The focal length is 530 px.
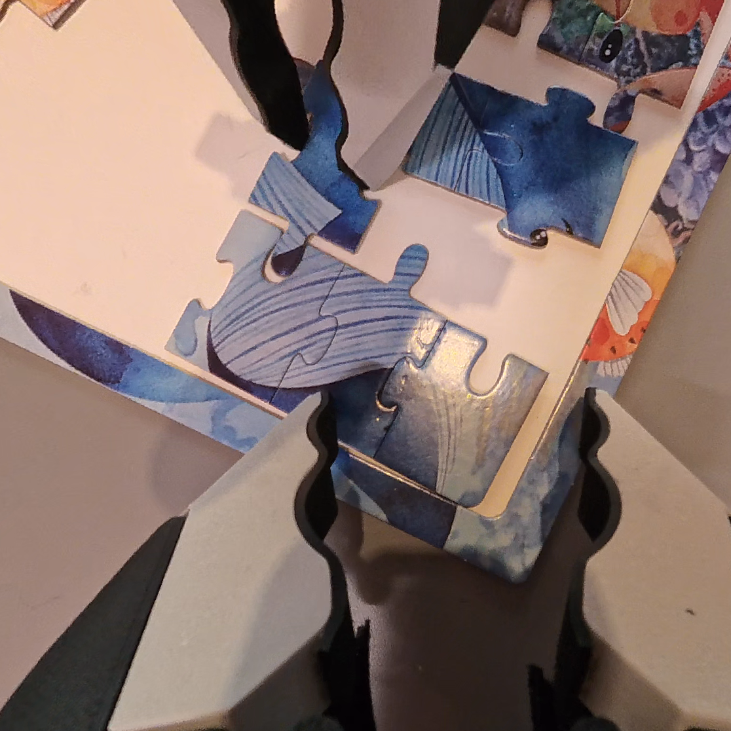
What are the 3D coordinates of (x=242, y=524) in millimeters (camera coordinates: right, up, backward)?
(-19, -28, -90)

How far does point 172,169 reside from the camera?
7.03 inches

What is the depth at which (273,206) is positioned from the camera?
0.563 ft

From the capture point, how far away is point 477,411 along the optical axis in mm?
152

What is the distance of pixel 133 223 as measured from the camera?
17.7 cm

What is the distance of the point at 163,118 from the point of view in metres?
0.18

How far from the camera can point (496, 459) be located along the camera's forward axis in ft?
0.49

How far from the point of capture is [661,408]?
14.4cm

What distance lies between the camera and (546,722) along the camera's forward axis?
132 mm

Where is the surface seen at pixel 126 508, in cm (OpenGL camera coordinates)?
(-6.6, -4.4, -16.2)

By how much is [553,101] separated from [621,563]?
0.14m

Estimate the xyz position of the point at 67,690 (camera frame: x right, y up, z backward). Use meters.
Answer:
(-0.035, -0.040, -0.066)

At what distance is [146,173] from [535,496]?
0.15m

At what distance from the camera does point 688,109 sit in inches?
6.28
